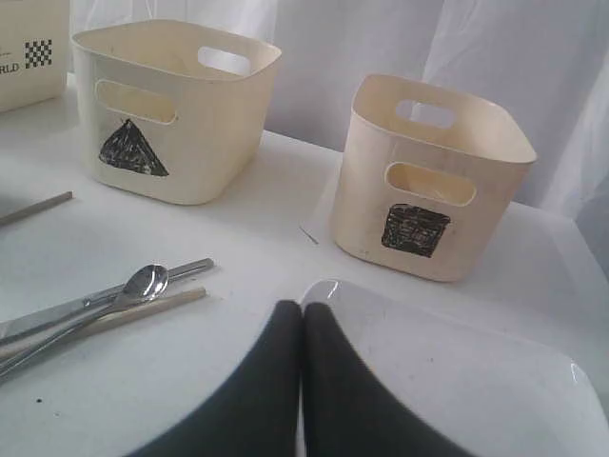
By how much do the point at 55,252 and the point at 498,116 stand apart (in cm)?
48.1

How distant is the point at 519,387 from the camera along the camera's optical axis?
38.0 cm

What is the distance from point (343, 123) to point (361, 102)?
9.19 inches

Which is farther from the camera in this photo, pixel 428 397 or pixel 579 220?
pixel 579 220

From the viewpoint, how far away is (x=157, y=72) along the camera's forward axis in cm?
43.1

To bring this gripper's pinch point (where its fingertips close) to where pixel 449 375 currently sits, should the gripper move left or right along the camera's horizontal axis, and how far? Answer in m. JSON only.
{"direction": "right", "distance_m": 0.118}

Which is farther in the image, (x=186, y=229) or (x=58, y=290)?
(x=186, y=229)

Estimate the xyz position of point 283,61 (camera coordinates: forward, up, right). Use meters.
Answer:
(0.757, 0.235, -0.033)

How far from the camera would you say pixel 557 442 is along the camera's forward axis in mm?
340

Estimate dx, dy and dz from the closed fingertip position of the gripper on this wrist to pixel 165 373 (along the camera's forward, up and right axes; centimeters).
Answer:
(21.3, -8.5, -9.7)

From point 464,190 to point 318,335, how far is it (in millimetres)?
358

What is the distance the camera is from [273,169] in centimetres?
65.9

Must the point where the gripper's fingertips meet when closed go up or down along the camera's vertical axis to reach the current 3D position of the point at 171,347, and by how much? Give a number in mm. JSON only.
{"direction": "down", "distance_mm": 73}

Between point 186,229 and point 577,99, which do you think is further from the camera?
point 577,99

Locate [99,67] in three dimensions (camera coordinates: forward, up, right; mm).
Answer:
(440, 131, -190)

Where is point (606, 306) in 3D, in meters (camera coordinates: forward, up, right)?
(0.510, -0.106, 0.326)

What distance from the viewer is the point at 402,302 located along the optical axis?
452 mm

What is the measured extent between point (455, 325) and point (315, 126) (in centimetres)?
45.3

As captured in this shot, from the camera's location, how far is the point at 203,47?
0.655 meters

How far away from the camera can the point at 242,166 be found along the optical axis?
0.623m

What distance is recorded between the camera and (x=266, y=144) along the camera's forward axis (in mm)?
737

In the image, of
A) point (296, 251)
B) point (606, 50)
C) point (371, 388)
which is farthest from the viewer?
point (606, 50)

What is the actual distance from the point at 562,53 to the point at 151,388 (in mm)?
653

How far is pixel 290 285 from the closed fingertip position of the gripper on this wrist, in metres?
0.327

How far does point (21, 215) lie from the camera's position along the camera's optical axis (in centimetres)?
46.1

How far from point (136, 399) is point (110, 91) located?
0.305m

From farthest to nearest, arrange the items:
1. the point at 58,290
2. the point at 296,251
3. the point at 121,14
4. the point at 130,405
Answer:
the point at 121,14
the point at 296,251
the point at 58,290
the point at 130,405
